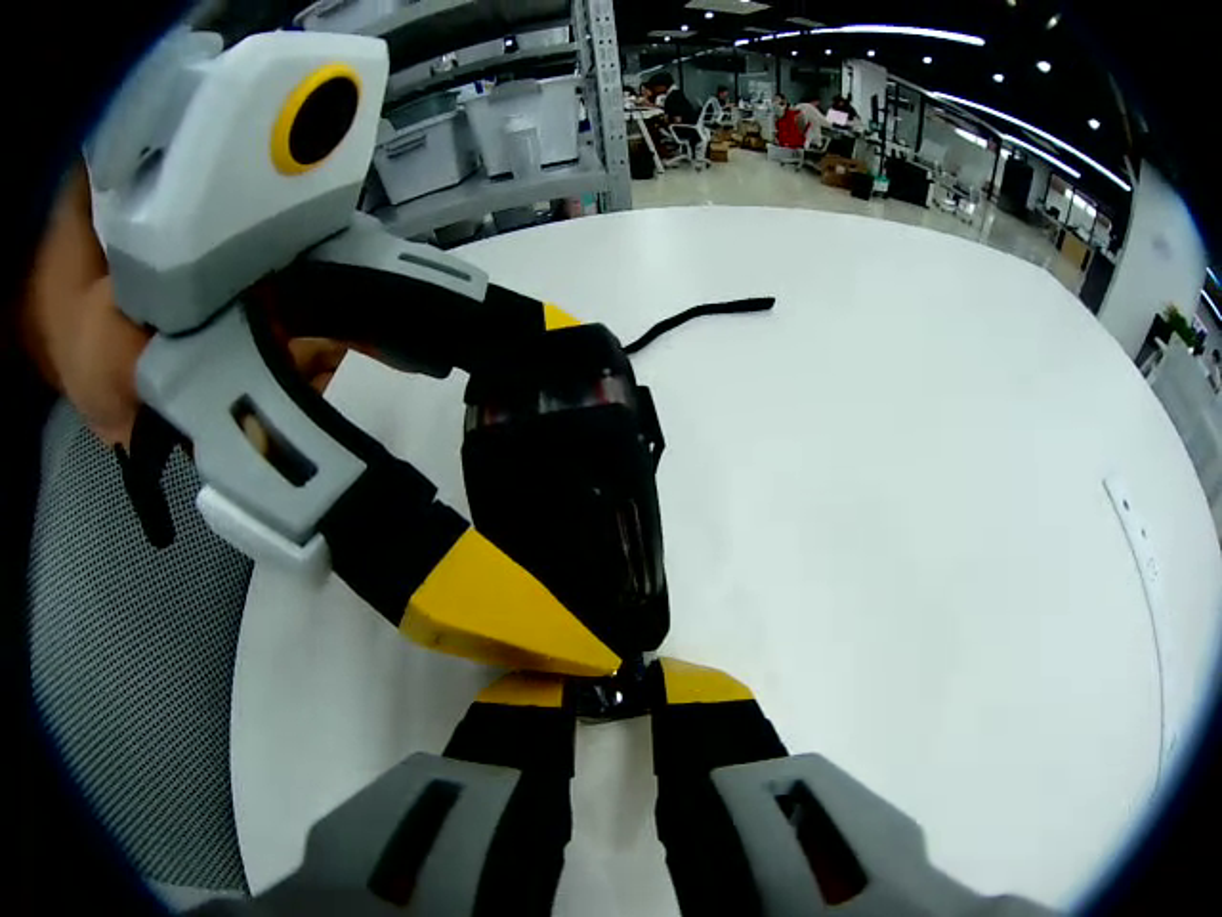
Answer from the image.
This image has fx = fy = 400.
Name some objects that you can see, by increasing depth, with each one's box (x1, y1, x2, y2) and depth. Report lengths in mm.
1. grey metal shelf: [374, 145, 609, 237], 717 mm
2. cardboard box: [821, 155, 867, 189], 2735 mm
3. white office chair: [663, 97, 720, 170], 2970 mm

